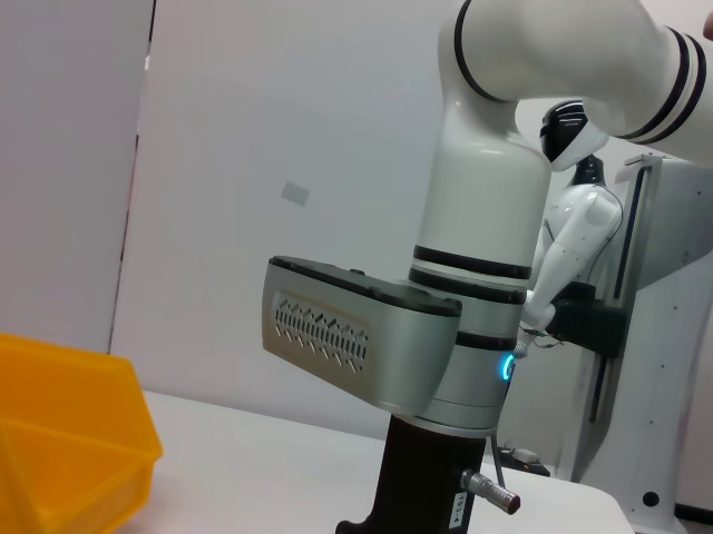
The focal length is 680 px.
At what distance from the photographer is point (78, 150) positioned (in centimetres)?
69.7

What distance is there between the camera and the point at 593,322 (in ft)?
6.51

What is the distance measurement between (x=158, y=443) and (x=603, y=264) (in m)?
1.72

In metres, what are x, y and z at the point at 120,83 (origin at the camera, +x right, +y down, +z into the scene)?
(-0.251, -0.205, 0.752)

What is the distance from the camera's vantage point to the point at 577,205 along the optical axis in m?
1.88

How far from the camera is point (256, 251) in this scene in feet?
2.64

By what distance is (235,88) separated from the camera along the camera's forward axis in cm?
78.8

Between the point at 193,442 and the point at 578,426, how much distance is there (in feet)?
5.43

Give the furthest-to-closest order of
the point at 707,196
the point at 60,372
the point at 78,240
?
the point at 707,196 > the point at 78,240 > the point at 60,372

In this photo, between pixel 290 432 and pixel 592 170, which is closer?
pixel 290 432

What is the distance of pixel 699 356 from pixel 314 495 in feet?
5.60

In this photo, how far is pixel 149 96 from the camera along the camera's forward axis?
2.618 feet

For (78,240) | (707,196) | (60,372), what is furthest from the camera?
(707,196)

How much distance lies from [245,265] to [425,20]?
0.34m

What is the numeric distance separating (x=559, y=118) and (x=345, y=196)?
1.41 meters

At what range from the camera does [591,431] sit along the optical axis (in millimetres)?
2038

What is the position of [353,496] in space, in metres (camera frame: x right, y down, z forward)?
(0.004, 0.203, 0.611)

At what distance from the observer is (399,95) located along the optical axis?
769 mm

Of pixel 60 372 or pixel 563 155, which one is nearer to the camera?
pixel 60 372

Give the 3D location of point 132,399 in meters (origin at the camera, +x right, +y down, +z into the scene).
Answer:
(-0.155, 0.093, 0.487)

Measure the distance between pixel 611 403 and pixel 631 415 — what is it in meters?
0.06

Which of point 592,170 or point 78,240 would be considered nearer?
point 78,240

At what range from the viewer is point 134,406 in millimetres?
487
